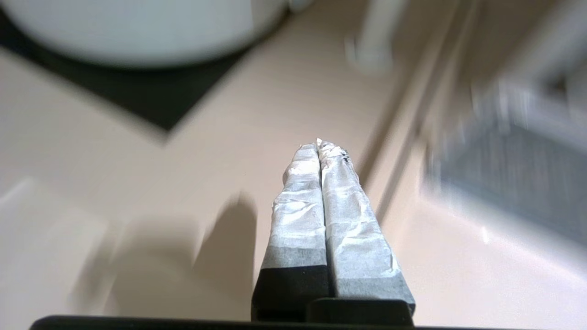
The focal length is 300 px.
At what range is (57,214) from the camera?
0.217 meters

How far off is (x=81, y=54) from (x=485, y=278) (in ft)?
1.309

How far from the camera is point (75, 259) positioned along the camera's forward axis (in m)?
0.204

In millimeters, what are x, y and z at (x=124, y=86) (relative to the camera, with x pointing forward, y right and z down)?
(288, -170, -80)

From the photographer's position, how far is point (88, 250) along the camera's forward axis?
0.682 ft

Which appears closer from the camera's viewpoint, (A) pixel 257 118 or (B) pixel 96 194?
(B) pixel 96 194

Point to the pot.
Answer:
[146, 32]

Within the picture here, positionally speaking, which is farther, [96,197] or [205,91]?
[205,91]

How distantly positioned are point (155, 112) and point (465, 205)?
0.989 feet

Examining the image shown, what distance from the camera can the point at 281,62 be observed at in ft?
1.107

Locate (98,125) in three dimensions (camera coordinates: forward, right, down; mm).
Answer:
(260, -176, -37)

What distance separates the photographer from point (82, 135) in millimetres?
253

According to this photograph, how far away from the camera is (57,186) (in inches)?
9.00

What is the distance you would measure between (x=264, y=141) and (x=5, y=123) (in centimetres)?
22.6

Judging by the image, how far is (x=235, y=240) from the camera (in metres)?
0.228

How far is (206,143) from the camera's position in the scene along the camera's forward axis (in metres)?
0.264

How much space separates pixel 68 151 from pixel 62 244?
8.2cm

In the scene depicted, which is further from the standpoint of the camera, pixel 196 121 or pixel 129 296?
pixel 196 121
